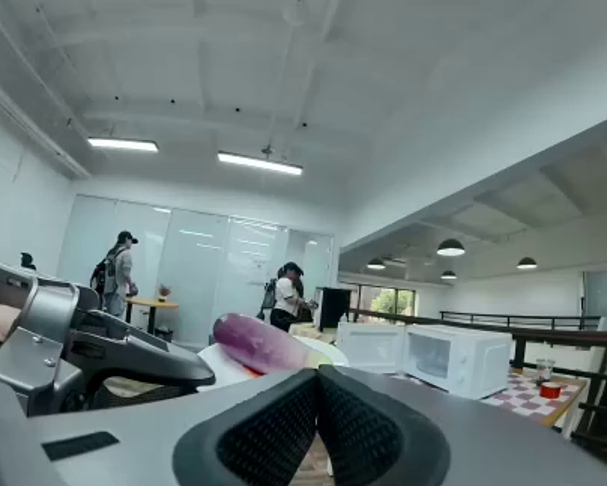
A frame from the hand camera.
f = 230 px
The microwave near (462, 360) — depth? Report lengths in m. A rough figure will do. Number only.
0.7
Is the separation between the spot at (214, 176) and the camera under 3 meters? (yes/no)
no
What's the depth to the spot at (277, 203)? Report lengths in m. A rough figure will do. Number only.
4.4
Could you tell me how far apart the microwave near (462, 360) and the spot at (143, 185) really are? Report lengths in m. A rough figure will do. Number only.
5.1
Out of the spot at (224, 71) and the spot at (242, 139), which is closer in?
spot at (224, 71)
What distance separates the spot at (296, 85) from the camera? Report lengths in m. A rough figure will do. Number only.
2.8
